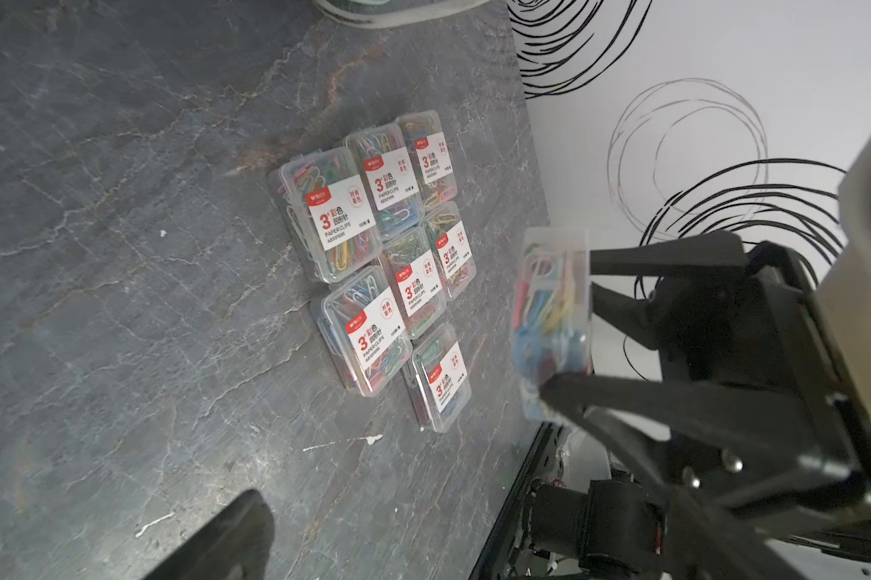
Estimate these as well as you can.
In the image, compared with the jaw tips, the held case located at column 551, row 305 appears higher.
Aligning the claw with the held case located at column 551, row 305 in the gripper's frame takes 1.2 in right and 0.4 in up.
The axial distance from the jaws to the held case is 2.5 in.
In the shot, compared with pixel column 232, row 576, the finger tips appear higher.
